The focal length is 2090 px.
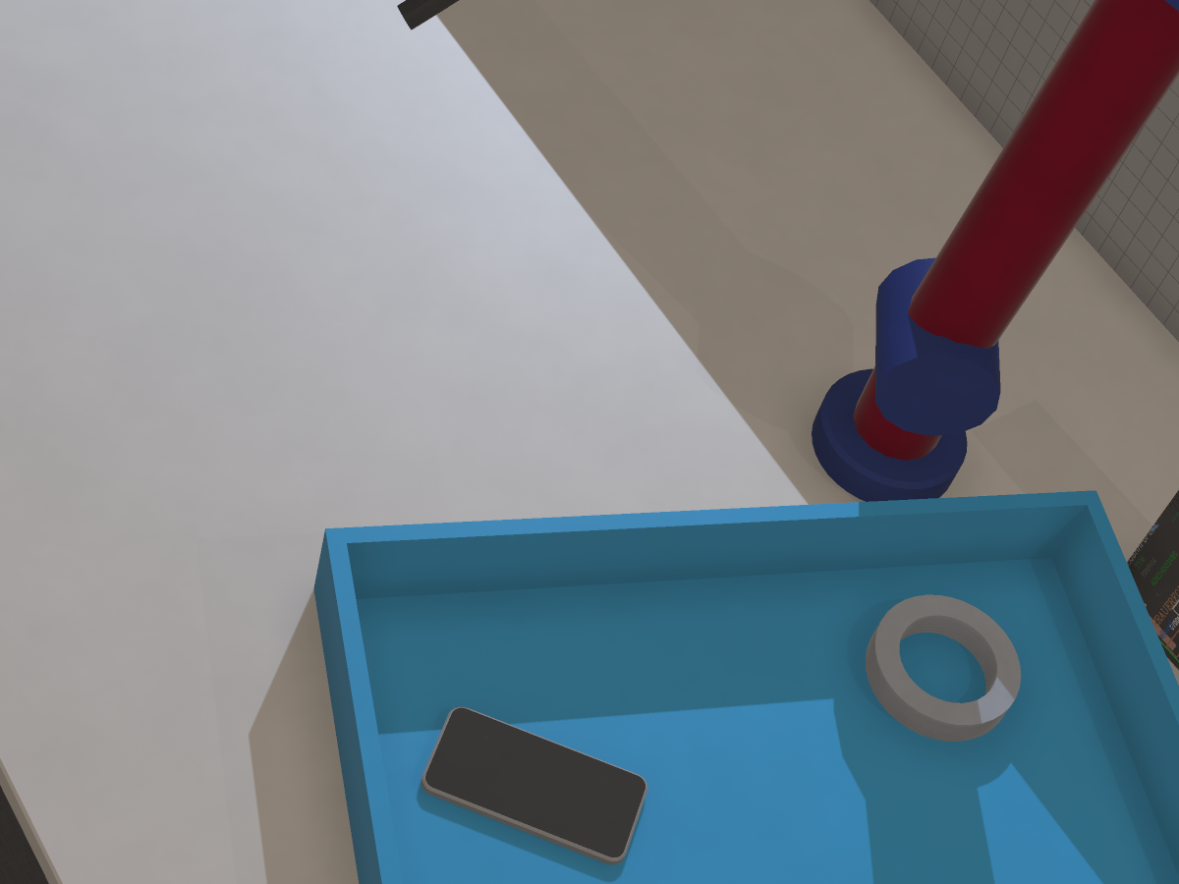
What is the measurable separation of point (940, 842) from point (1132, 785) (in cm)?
16.8

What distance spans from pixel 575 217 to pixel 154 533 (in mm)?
487

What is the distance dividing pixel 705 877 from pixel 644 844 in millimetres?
48

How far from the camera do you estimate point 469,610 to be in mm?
1517

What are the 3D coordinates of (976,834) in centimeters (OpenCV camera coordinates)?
(27.5, 27.9, 149.0)

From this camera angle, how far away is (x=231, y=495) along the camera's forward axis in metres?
1.539

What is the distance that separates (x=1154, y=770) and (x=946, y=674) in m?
0.165

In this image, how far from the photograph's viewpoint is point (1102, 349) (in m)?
1.825

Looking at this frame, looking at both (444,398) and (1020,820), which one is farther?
(444,398)

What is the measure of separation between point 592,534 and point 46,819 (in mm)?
421

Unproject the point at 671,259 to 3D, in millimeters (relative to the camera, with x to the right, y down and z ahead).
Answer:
(70, -155, 1782)

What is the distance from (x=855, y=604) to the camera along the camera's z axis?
159.4 centimetres

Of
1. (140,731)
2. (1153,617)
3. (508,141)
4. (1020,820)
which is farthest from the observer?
(508,141)

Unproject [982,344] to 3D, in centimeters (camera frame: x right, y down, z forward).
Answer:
(28.9, -7.2, 154.5)

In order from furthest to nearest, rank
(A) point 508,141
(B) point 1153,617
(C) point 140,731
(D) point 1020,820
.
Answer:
1. (A) point 508,141
2. (B) point 1153,617
3. (D) point 1020,820
4. (C) point 140,731

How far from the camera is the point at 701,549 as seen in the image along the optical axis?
1.545 m

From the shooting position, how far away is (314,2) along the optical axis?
6.190ft

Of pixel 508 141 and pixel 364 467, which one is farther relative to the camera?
pixel 508 141

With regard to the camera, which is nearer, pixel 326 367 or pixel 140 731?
pixel 140 731

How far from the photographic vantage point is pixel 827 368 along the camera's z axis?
5.716 feet

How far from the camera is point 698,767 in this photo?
1.476 m

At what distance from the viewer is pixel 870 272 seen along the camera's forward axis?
182.3 cm

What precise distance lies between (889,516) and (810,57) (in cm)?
59.6
